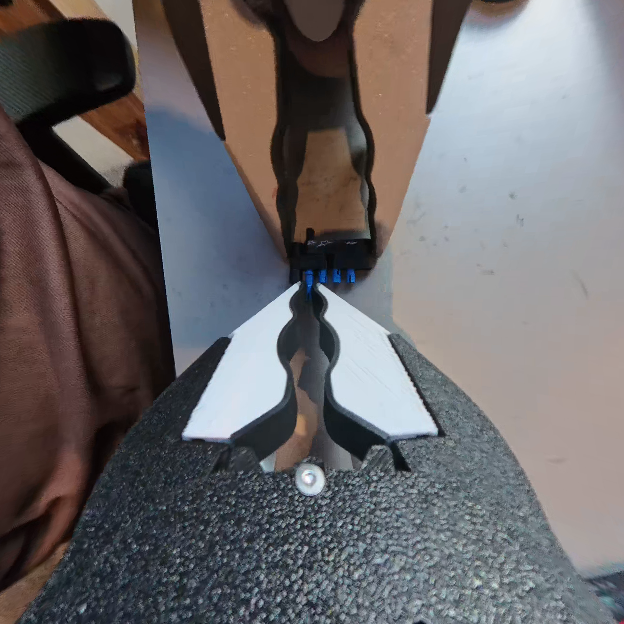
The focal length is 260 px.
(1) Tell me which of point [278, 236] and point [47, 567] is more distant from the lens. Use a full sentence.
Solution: Seen from the camera, of point [278, 236] and point [47, 567] the further one is point [47, 567].
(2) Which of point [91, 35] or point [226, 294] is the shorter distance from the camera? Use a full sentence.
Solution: For point [91, 35] versus point [226, 294], closer to the camera is point [226, 294].
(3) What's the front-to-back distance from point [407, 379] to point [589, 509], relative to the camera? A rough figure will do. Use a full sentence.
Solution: Depth-wise, point [589, 509] exceeds point [407, 379] by 4 cm.
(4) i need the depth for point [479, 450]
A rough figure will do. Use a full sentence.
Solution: The estimated depth of point [479, 450] from the camera is 6 cm.
